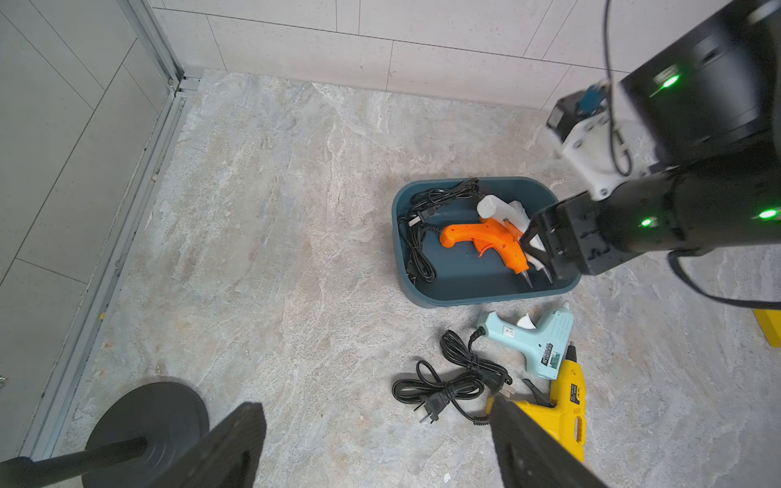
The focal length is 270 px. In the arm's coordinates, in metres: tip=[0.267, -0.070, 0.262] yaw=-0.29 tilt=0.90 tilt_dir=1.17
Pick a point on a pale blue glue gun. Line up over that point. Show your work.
Pale blue glue gun: at (541, 341)
Spot straight below the gripper: (352, 394)
Offset right in the picture ≈ 0.237 m
Offset up in the picture ≈ 0.055 m
Picture right, in the arm's axes = (cos(yaw), sin(yaw)) = (cos(-0.29), sin(-0.29)) = (0.958, -0.286)
Picture up, in the arm's axes = (-sin(yaw), cos(yaw)) = (0.286, 0.958)
Move = offset right * picture right + offset up * picture up = 0.237 * (0.958, -0.286) + 0.055 * (0.286, 0.958) = (0.243, -0.015) m
New position = tip + move = (0.267, -0.070) + (0.243, -0.015) = (0.510, -0.085) m
Length of the move = sqrt(0.243^2 + (-0.015)^2) = 0.243 m
Lined up before the move (within 0.02 m)? 0.243 >= 0.02, so no
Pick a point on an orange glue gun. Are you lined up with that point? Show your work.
Orange glue gun: at (489, 234)
Spot straight below the gripper: (352, 394)
Offset right in the picture ≈ 0.188 m
Offset up in the picture ≈ 0.192 m
Picture right, in the arm's axes = (cos(yaw), sin(yaw)) = (cos(-0.29), sin(-0.29)) = (0.958, -0.286)
Picture up, in the arm's axes = (-sin(yaw), cos(yaw)) = (0.286, 0.958)
Move = offset right * picture right + offset up * picture up = 0.188 * (0.958, -0.286) + 0.192 * (0.286, 0.958) = (0.235, 0.130) m
New position = tip + move = (0.267, -0.070) + (0.235, 0.130) = (0.502, 0.060) m
Length of the move = sqrt(0.235^2 + 0.130^2) = 0.269 m
Lined up (within 0.02 m)? 0.269 >= 0.02, so no
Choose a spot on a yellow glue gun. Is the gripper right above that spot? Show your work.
Yellow glue gun: at (559, 415)
Spot straight below the gripper: (352, 394)
Offset right in the picture ≈ 0.242 m
Offset up in the picture ≈ -0.023 m
Picture right, in the arm's axes = (cos(yaw), sin(yaw)) = (cos(-0.29), sin(-0.29)) = (0.958, -0.286)
Picture up, in the arm's axes = (-sin(yaw), cos(yaw)) = (0.286, 0.958)
Move = offset right * picture right + offset up * picture up = 0.242 * (0.958, -0.286) + (-0.023) * (0.286, 0.958) = (0.225, -0.091) m
New position = tip + move = (0.267, -0.070) + (0.225, -0.091) = (0.492, -0.161) m
Length of the move = sqrt(0.225^2 + (-0.091)^2) = 0.243 m
Lined up (within 0.02 m)? 0.243 >= 0.02, so no
